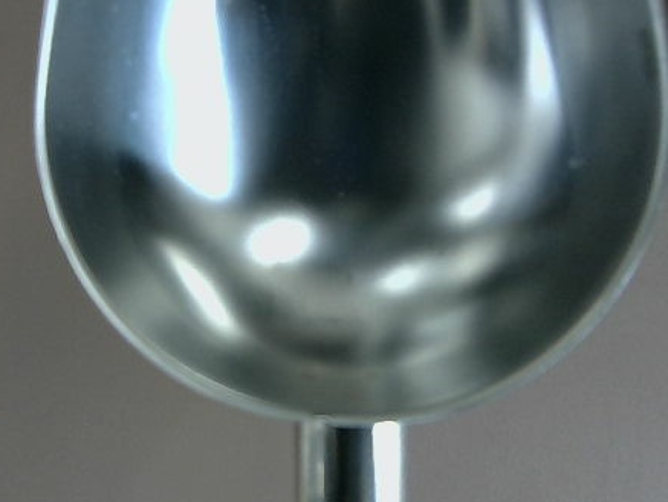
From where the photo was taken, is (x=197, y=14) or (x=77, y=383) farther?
(x=77, y=383)

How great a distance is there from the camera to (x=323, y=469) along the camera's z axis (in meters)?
0.117

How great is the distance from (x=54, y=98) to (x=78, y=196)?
21 mm

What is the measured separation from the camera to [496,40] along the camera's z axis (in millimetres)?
148

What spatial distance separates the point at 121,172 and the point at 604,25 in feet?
0.399

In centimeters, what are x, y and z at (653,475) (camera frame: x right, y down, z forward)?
(15.4, 10.8, 35.8)

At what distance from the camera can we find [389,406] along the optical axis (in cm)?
13.0

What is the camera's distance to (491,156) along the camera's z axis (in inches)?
5.84

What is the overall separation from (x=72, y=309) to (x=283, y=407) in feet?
0.819

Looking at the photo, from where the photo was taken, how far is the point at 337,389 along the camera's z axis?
12.9cm

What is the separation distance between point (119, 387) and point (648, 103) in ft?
0.866

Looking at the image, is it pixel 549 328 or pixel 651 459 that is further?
pixel 651 459

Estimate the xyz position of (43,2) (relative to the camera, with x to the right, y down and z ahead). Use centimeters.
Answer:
(-14.6, -12.5, 34.1)

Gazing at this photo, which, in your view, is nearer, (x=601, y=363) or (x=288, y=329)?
(x=288, y=329)

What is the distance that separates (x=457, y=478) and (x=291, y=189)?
0.834ft

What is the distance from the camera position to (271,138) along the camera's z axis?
0.142 metres

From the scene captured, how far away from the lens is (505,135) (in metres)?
0.149

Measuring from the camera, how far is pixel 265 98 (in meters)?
0.141

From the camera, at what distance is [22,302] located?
34.3 centimetres

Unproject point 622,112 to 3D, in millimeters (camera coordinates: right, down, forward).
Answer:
(72, -35, 183)

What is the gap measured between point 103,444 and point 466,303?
10.23 inches
